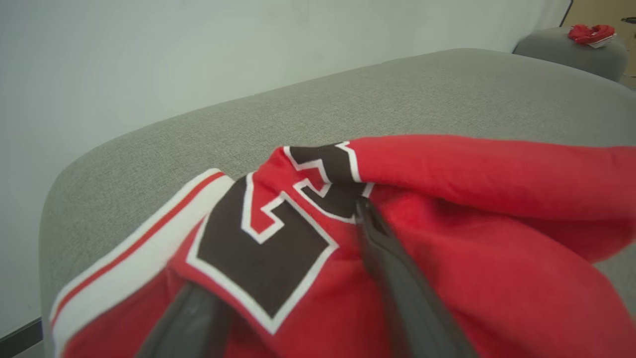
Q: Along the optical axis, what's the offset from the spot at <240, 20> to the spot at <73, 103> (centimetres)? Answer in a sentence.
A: I'd say -6.0 centimetres.
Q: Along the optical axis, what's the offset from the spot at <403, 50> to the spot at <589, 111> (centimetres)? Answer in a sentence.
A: I'd say -28.0 centimetres.
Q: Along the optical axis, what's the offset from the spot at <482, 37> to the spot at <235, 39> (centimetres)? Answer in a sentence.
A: I'd say -38.0 centimetres.
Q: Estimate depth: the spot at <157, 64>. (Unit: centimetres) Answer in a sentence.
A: It's roughly 30.1 centimetres from the lens.
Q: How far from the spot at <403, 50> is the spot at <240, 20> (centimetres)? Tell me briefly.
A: About 38.8 centimetres, straight-line.
